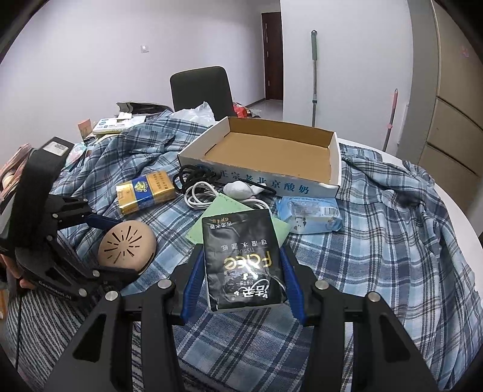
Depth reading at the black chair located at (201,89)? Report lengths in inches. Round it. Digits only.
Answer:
37
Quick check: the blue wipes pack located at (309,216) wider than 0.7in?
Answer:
Yes
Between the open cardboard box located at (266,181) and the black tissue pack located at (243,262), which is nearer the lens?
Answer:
black tissue pack
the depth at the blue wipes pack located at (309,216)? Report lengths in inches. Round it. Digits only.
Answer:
8
